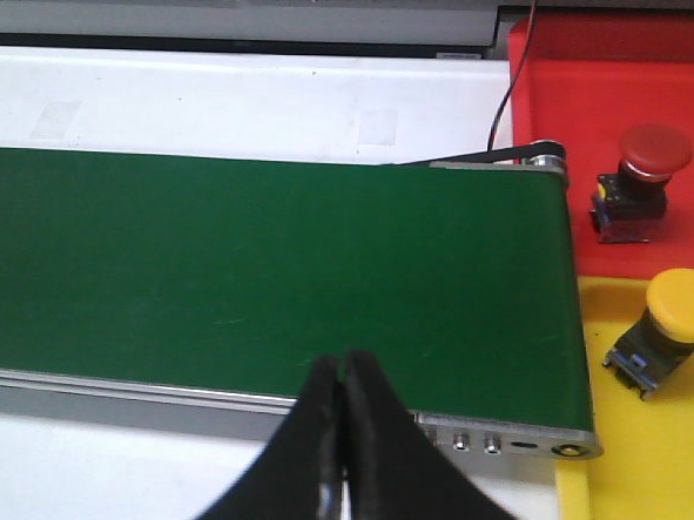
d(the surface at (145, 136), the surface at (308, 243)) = 24cm
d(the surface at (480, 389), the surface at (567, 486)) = 7cm
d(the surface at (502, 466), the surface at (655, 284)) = 12cm
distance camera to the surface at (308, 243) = 32cm
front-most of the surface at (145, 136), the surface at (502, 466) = The surface at (502, 466)
